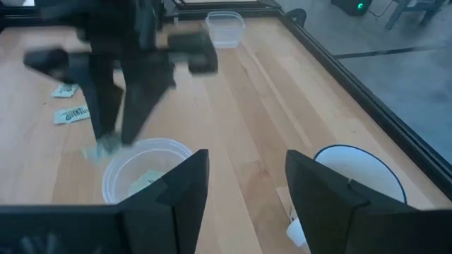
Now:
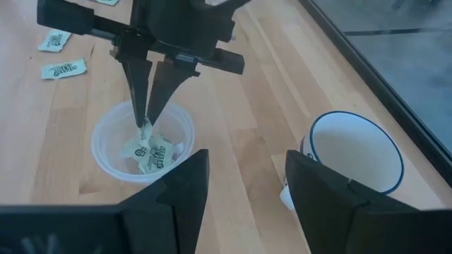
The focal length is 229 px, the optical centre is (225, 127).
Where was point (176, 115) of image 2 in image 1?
[181, 154]
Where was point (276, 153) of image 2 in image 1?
[281, 185]
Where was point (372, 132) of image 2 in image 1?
[371, 164]
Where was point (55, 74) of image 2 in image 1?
[67, 118]
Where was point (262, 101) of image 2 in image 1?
[264, 133]
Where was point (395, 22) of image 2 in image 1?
[389, 43]
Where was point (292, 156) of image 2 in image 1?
on the gripper
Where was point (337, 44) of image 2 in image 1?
[333, 72]
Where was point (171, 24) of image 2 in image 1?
moved
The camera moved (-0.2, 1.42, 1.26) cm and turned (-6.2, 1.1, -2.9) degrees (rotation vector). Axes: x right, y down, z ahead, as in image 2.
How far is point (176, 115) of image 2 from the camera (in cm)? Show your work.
Match in image 1: (181, 154)
Lens distortion: small
Without the rotation = (181, 154) rotated by (6.2, -1.1, 2.9) degrees = (176, 127)
Disparity in y = 127 - 115 = 12 px
Pixels from centre = 127 - 127 = 0 px
Depth = (focal length * move down - pixels from centre * move ahead) / disparity = (229 * 1.42 - 0 * 1.26) / 12 = (325.18 - 0) / 12 = 325.18 / 12 = 27.1 cm
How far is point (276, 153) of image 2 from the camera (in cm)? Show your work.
Match in image 1: (281, 185)
Lens distortion: small
Without the rotation = (281, 185) rotated by (6.2, -1.1, 2.9) degrees = (273, 162)
Disparity in y = 162 - 153 = 9 px, too small to triangulate
Estimated depth ≈ 31.5 cm
